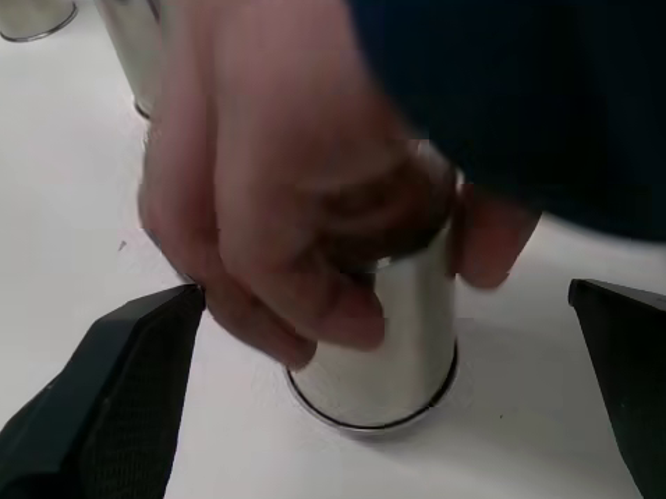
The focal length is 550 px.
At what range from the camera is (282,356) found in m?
0.134

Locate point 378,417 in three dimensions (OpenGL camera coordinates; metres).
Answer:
(0.014, -0.051, -0.168)

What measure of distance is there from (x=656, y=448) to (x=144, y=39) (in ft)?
0.912

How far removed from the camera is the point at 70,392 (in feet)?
0.208

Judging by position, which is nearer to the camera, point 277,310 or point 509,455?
point 277,310

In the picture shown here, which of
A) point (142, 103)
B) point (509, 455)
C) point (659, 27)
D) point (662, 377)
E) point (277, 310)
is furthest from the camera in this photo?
point (142, 103)

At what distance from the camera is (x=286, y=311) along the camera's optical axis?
107 millimetres

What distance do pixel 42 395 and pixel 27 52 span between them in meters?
0.388

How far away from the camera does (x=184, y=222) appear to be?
10.4cm

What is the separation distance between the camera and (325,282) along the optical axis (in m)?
0.106

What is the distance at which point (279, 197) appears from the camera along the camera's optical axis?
0.082m

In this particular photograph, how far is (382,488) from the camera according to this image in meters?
0.171

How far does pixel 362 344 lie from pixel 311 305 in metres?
0.019

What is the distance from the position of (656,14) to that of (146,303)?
7.3 centimetres

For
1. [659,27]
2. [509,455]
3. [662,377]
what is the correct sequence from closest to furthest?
[659,27] → [662,377] → [509,455]

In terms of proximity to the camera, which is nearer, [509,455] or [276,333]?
[276,333]

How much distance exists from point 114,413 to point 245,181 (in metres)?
0.037

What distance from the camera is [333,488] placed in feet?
0.566

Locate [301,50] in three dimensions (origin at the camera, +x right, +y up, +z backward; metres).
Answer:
(-0.004, 0.024, -0.067)

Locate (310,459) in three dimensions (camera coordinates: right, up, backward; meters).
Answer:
(-0.008, -0.069, -0.180)

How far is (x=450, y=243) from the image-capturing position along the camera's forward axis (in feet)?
0.404

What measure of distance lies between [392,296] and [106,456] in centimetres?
7.2

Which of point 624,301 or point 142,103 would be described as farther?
point 142,103
